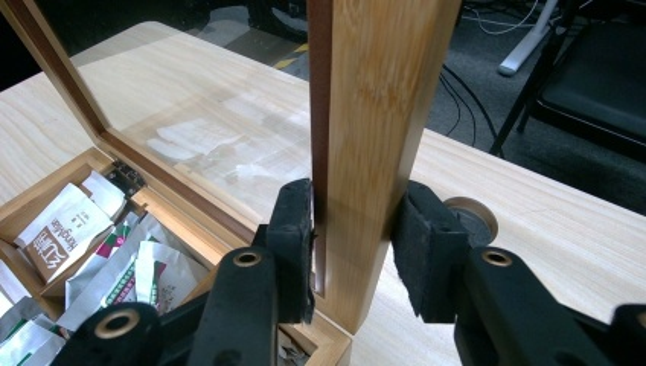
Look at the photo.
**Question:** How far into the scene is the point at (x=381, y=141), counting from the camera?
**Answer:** around 0.070 m

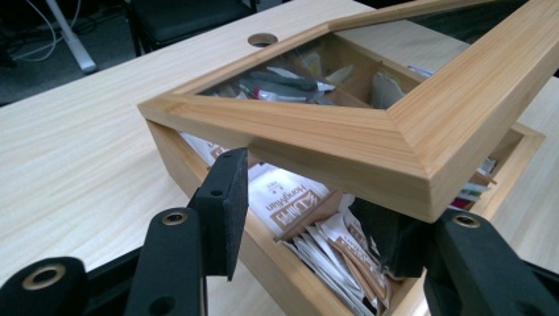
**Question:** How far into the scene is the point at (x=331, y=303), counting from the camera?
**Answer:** around 0.142 m

